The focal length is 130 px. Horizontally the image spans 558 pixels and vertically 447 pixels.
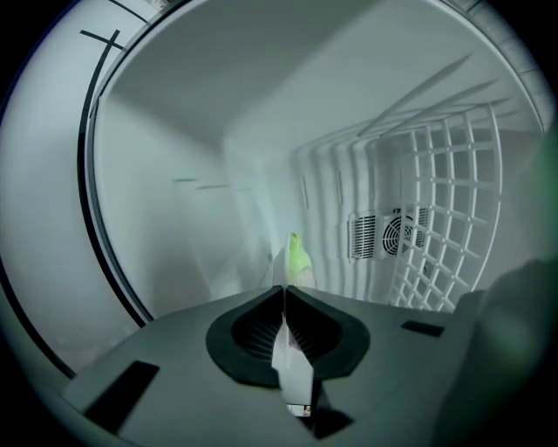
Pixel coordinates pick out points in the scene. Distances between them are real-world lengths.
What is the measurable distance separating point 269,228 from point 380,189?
0.210 m

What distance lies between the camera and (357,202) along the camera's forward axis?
8.22 inches

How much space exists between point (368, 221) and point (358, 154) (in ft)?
0.385

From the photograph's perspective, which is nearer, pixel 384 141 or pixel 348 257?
pixel 384 141

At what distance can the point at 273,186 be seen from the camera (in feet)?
0.713

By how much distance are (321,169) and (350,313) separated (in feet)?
0.648

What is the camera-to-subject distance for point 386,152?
6.79 inches

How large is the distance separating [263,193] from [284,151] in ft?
0.251

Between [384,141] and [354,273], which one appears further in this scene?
[354,273]

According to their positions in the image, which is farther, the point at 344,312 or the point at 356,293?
the point at 356,293

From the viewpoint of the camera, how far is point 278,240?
24.6 centimetres

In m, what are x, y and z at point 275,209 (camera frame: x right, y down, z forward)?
(-0.011, -0.023, 0.229)

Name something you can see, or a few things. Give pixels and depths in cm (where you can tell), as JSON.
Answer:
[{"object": "fan vent", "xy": [387, 236], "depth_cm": 20.6}, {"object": "plate", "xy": [281, 266]}]

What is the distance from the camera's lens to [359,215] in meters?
0.215

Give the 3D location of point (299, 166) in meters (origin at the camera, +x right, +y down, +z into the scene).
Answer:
(0.029, -0.090, 0.203)

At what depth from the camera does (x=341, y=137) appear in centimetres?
16.7

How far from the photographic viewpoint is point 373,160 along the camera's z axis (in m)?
0.182

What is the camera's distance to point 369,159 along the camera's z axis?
18.3 cm
